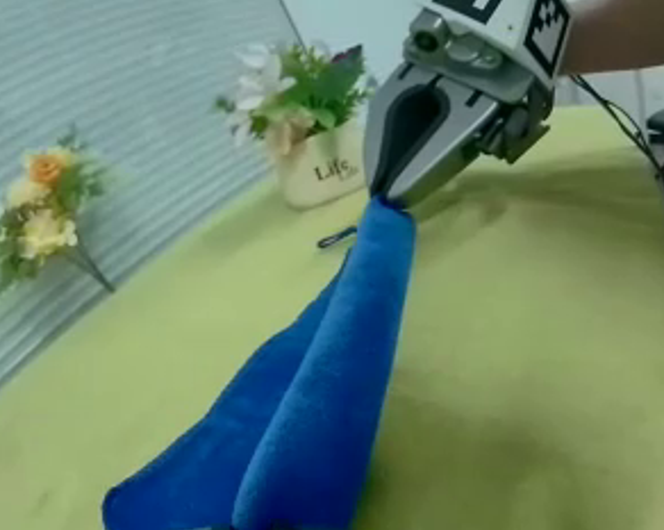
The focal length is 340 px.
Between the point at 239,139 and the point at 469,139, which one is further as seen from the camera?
the point at 239,139

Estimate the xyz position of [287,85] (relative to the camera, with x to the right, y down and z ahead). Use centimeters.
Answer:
(-3.7, -17.9, 33.9)

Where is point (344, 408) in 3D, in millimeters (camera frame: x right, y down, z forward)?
(7, 56, 131)

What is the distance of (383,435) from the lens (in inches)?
5.29

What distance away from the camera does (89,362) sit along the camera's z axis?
27.7 cm

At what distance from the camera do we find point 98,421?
191 millimetres

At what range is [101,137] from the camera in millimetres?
464

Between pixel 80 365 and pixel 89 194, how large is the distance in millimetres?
242

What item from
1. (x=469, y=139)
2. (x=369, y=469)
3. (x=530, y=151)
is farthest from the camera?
(x=530, y=151)

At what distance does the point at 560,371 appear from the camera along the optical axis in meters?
0.140

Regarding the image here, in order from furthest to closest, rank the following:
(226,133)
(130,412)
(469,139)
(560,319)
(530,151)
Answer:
(226,133) → (530,151) → (469,139) → (130,412) → (560,319)

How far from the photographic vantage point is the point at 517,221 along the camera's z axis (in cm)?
25.7

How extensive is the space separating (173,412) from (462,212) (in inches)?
10.61

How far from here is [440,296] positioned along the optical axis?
0.683 ft

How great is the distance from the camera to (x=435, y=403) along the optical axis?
0.144 meters

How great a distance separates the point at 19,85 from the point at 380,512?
64.2 centimetres

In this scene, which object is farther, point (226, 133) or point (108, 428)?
point (226, 133)

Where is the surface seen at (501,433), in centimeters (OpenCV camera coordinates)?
(6.9, 6.1, 12.3)

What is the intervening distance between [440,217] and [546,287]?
0.126m

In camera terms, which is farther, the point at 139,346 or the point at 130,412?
the point at 139,346

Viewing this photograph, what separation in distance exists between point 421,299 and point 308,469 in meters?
0.128

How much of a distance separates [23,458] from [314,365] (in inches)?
10.21

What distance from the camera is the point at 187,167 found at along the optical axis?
0.580 metres
